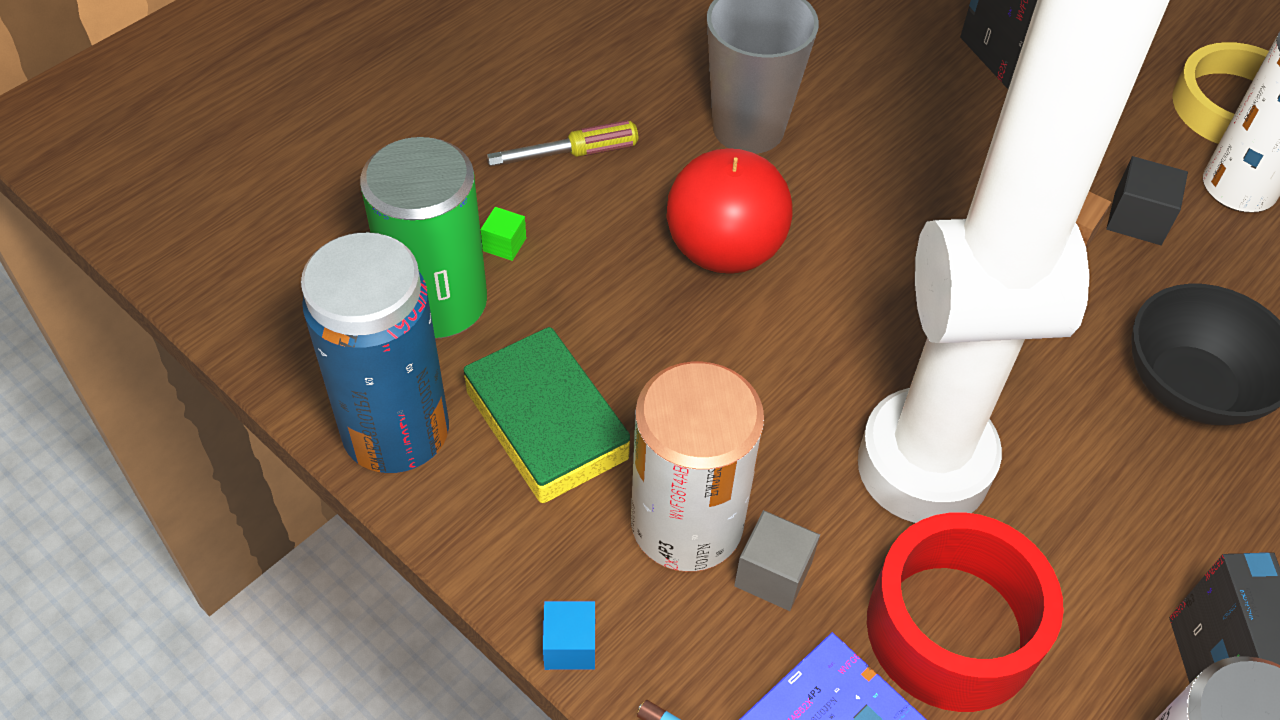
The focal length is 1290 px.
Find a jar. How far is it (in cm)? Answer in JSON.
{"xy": [376, 350], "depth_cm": 67.0}
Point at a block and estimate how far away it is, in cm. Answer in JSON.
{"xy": [1147, 200], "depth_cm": 87.1}
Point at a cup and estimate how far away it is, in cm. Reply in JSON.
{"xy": [753, 79], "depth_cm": 87.1}
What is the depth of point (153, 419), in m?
1.298
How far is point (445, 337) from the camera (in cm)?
83.0
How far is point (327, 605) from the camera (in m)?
1.609
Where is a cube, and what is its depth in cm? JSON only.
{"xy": [569, 636], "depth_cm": 68.7}
